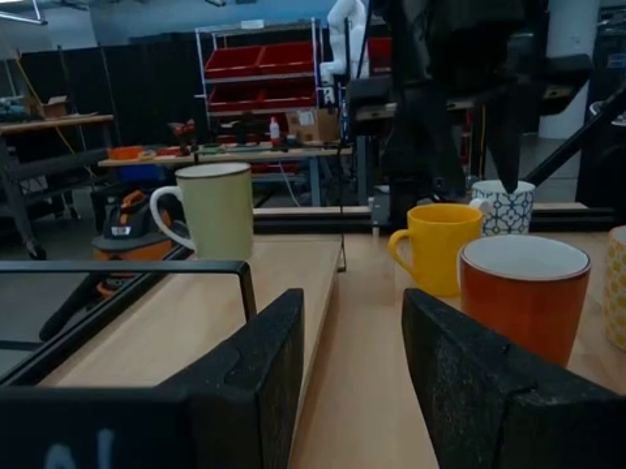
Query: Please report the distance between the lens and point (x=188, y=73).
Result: approx. 409 centimeters
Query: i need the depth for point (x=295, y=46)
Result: approx. 354 centimeters
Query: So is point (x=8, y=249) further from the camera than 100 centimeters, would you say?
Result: yep
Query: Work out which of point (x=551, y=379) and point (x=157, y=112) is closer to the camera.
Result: point (x=551, y=379)
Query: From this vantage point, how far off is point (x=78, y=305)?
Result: approx. 227 centimeters
